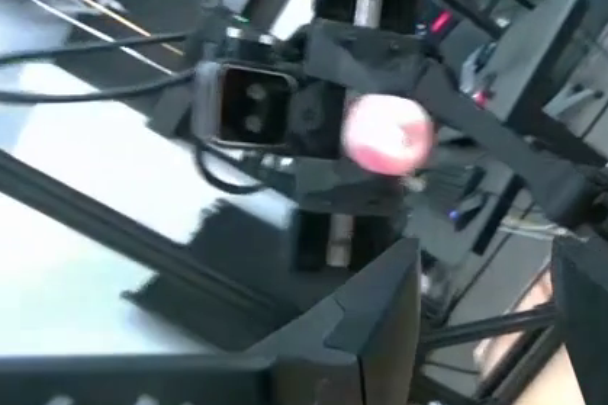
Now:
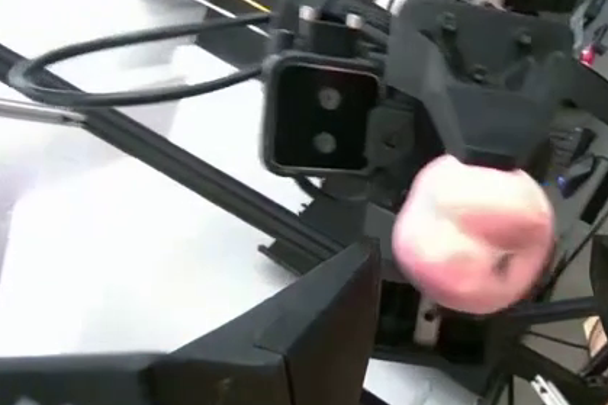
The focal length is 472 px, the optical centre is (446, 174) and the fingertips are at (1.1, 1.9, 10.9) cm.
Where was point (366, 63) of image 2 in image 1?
[280, 67]
